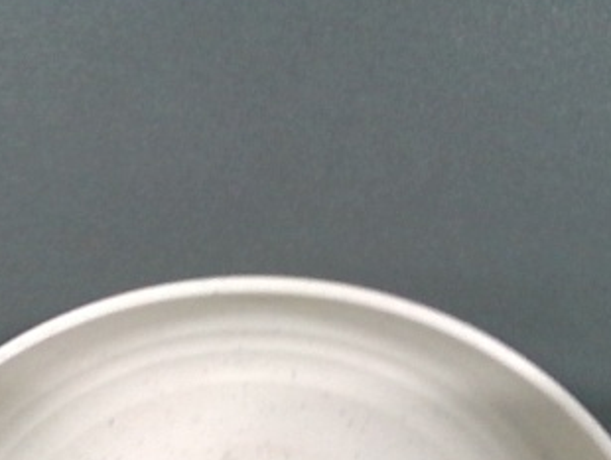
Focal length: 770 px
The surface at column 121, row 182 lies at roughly 18.0 centimeters from the camera.
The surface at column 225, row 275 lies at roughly 18.2 centimeters from the camera.
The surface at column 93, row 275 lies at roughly 18.0 centimeters from the camera.
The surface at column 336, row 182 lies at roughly 18.3 centimeters from the camera.
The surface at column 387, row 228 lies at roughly 18.4 centimeters from the camera.
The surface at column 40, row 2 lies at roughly 17.8 centimeters from the camera.
